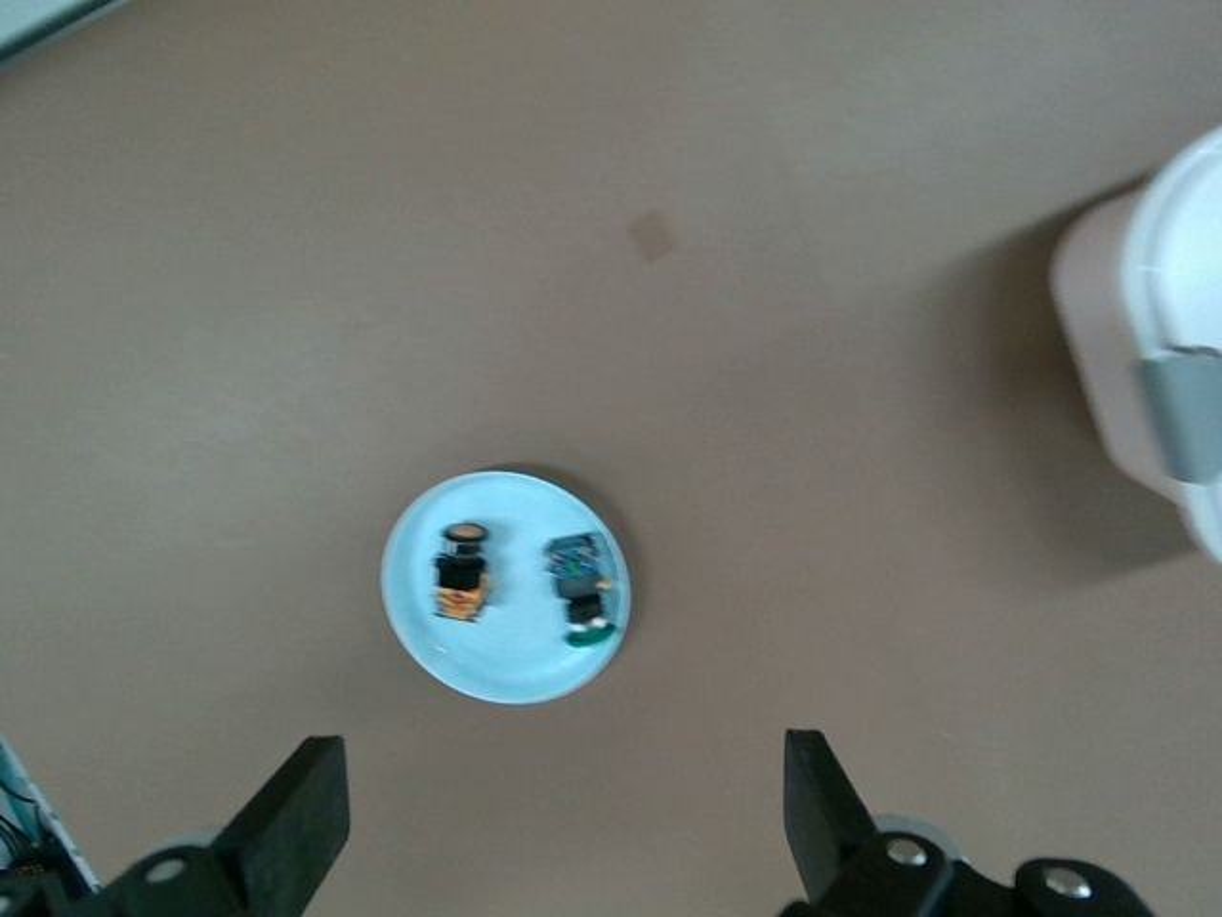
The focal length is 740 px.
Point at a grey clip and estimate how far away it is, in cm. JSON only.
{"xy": [1169, 365], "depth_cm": 34.7}
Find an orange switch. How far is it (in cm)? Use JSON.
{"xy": [459, 572], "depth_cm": 53.8}
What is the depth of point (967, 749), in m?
0.566
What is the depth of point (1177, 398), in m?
0.349
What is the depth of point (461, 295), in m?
0.522
